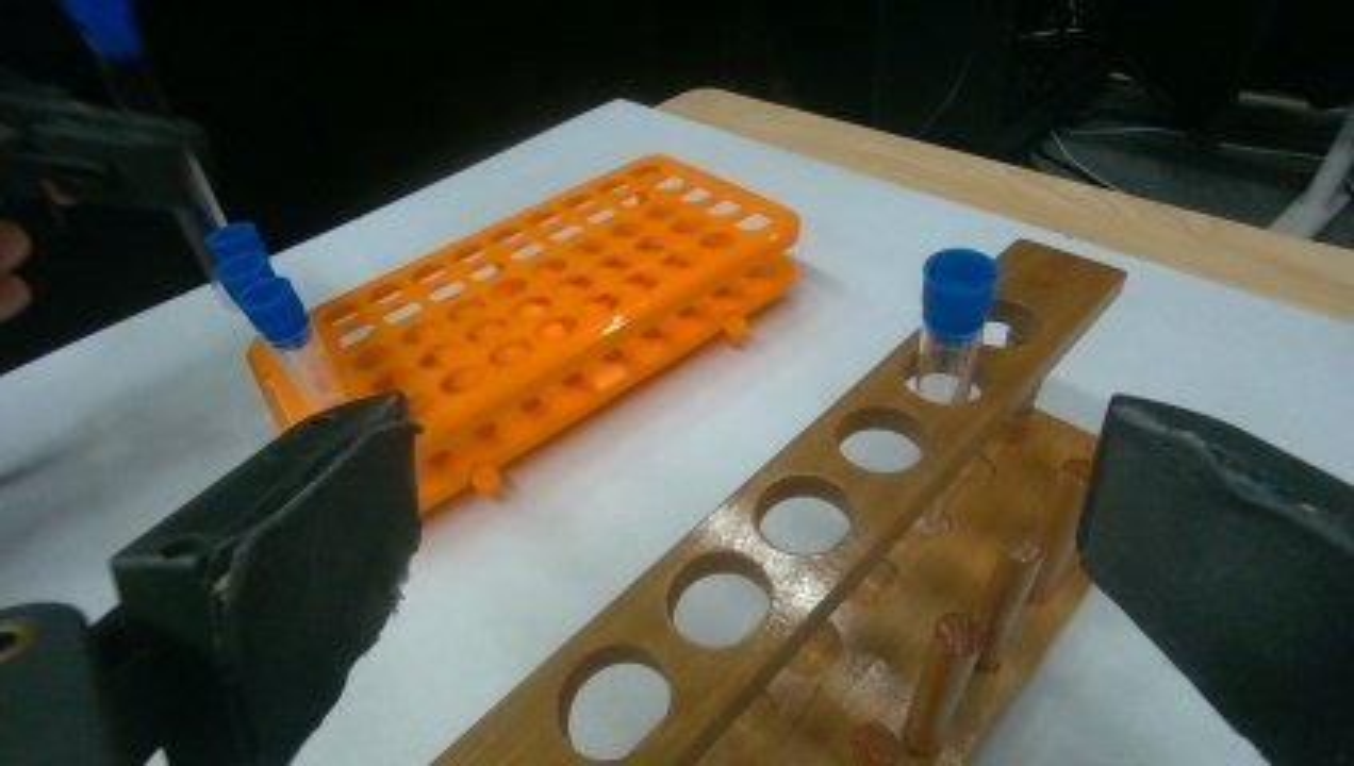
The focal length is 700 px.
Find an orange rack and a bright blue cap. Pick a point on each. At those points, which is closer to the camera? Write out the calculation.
Orange rack: at (544, 311), depth: about 31.5 cm
Bright blue cap: at (962, 272), depth: about 16.2 cm
Compare the depths: 16.2 < 31.5
Closer: bright blue cap
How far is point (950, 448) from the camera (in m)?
0.171
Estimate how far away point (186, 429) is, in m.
0.355
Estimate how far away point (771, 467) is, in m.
0.173
